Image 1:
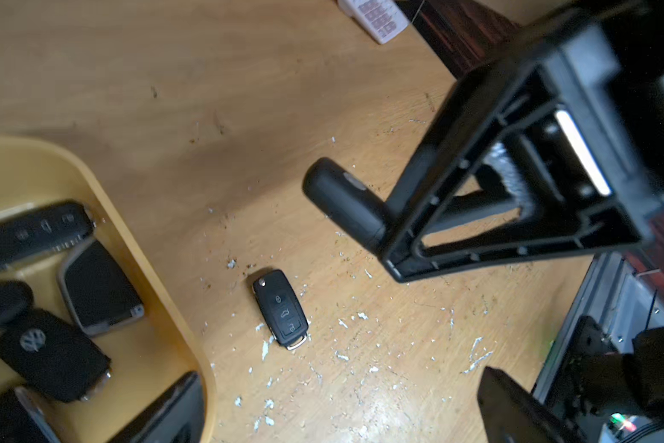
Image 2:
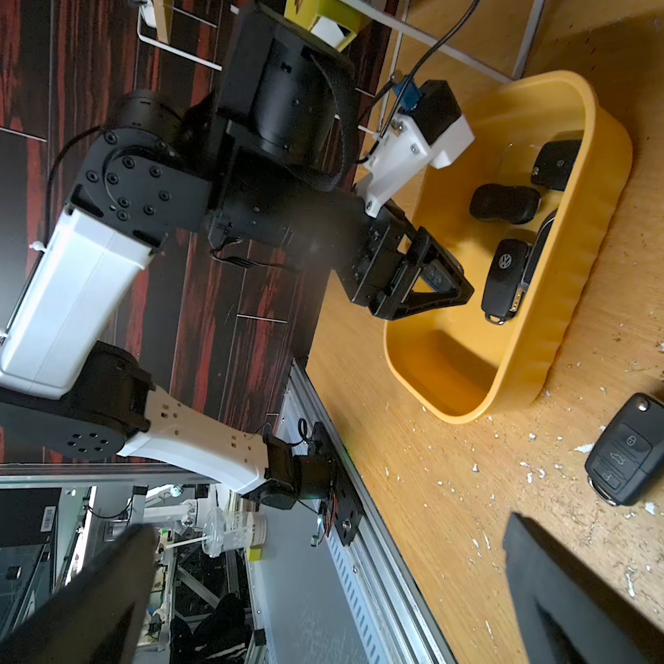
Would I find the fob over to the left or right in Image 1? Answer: Left.
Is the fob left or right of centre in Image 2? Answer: Right.
